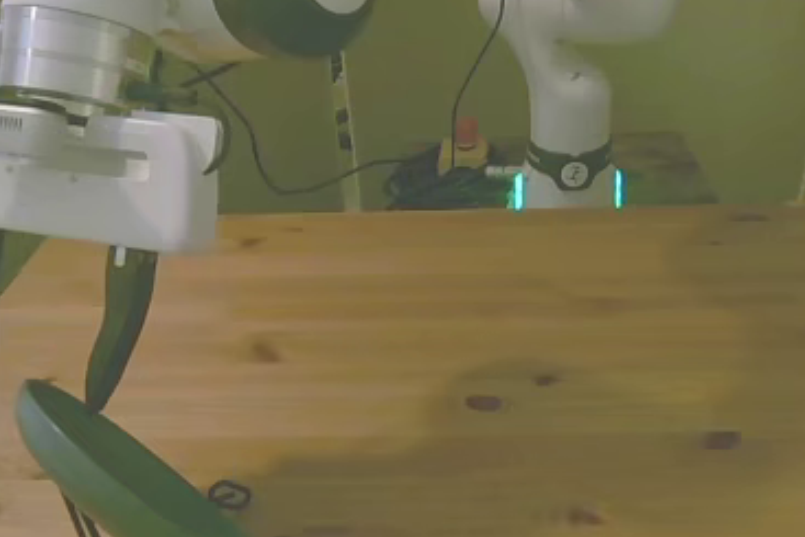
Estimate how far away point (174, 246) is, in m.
0.47
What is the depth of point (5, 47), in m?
0.47
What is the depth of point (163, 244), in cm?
47.2
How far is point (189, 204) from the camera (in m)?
0.47
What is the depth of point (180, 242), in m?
0.47
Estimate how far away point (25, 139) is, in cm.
49.9
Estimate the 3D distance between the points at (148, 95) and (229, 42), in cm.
6.3
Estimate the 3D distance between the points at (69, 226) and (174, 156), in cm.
7.8
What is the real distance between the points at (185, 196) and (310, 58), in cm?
11.3
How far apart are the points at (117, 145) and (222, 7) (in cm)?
10.0
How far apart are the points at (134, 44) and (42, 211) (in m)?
0.11
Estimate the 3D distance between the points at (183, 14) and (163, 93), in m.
0.07
